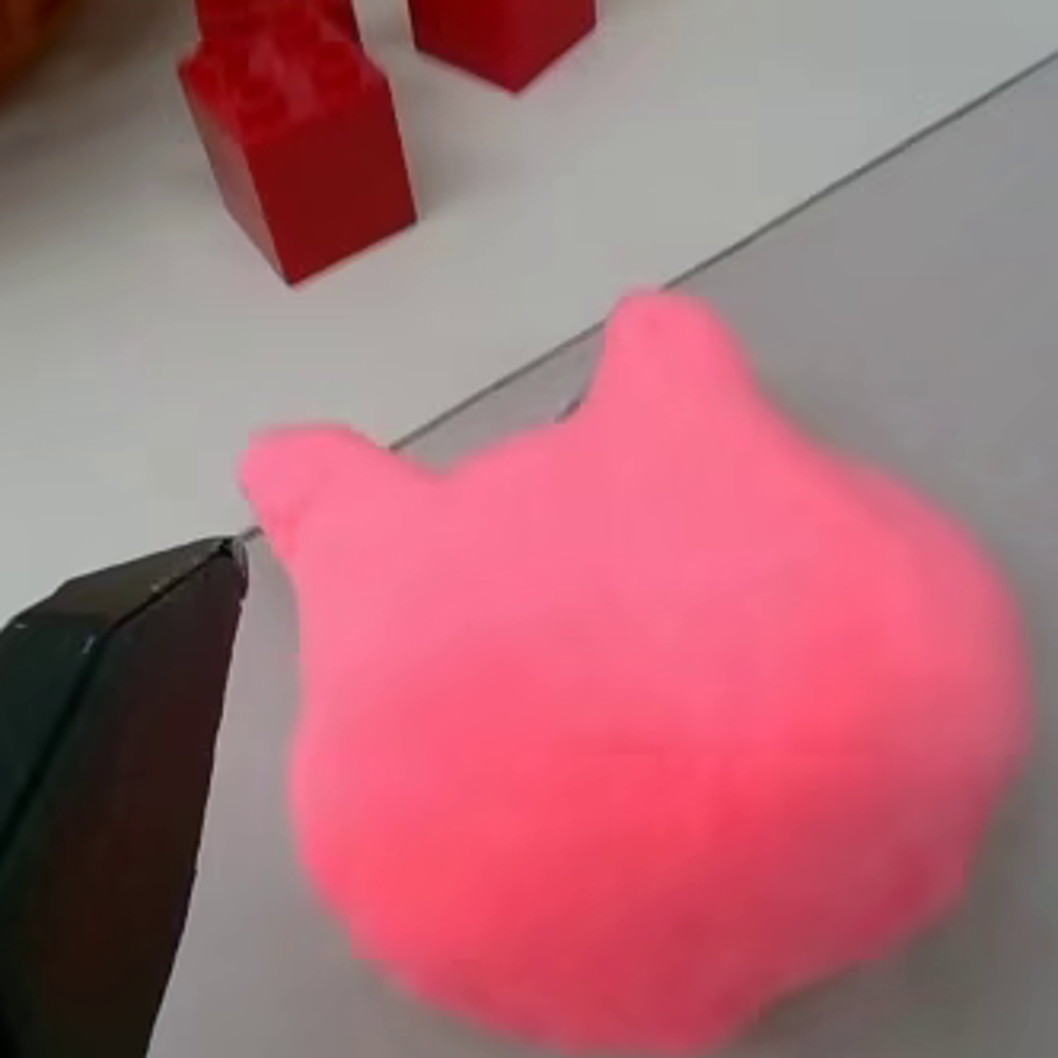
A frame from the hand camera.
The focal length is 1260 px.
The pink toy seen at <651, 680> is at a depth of 14.1 centimetres.
